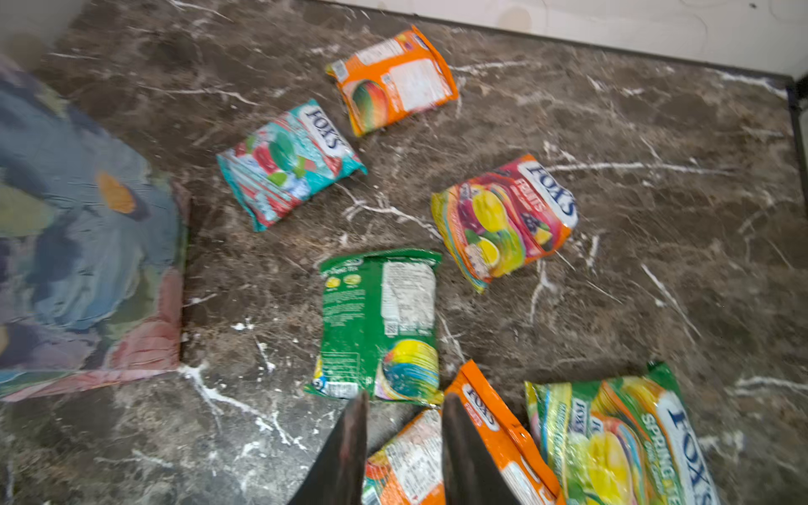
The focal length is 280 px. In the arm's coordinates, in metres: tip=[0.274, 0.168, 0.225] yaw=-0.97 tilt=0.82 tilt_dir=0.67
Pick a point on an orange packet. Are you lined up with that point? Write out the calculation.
Orange packet: pixel (490, 428)
Where the gripper would land, going straight down: (413, 378)
Error right in the picture ≈ 0.069 m
Error up in the picture ≈ -0.040 m
Picture right, in the arm's axes = (cos(yaw), sin(yaw)) = (cos(-0.97), sin(-0.97)) = (0.565, -0.825)
Picture up, in the arm's axes = (-sin(yaw), cos(yaw)) = (0.825, 0.565)
Move = error right × picture right + error up × picture up = 0.069 × (0.565, -0.825) + (-0.040) × (0.825, 0.565) = (0.006, -0.080) m
Target = tip + move = (0.274, 0.168) + (0.006, -0.080) = (0.280, 0.088) m
Distance to move = √(0.006² + (-0.080)²) = 0.080 m
Lined up (within 0.02 m)? 0.080 ≥ 0.02, so no
